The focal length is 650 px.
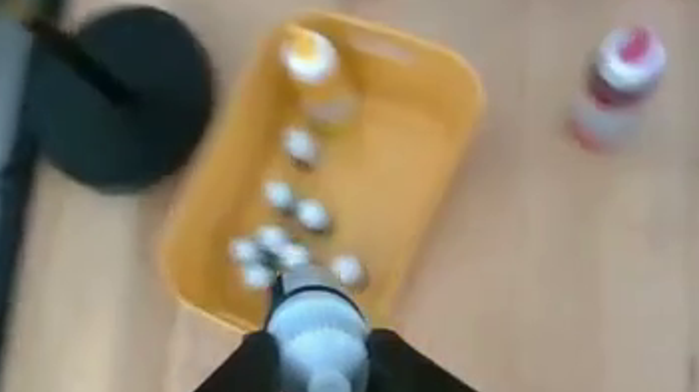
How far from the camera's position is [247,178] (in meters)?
0.456

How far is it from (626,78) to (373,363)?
12.52 inches

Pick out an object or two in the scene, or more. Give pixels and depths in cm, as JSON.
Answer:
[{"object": "grey-capped food coloring bottle", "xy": [317, 353], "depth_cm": 9.7}]

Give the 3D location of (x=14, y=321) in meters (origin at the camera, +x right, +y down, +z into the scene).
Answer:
(-0.265, 0.099, 0.473)

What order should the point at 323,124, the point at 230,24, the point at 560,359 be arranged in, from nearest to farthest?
the point at 560,359 → the point at 323,124 → the point at 230,24

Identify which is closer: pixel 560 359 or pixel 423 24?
pixel 560 359

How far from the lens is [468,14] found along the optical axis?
495 millimetres

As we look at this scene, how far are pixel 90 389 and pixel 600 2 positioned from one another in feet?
1.492

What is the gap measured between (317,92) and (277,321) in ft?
1.045

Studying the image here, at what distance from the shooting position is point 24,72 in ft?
1.677

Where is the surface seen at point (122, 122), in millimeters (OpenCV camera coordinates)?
(-174, -57, 481)

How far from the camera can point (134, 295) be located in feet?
1.530

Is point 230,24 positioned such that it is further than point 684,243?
Yes

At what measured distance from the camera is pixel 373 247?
1.478ft

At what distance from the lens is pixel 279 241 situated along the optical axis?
16.66 inches

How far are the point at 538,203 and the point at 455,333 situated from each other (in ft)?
0.333

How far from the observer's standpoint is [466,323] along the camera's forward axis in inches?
16.96

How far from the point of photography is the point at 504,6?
0.493 metres
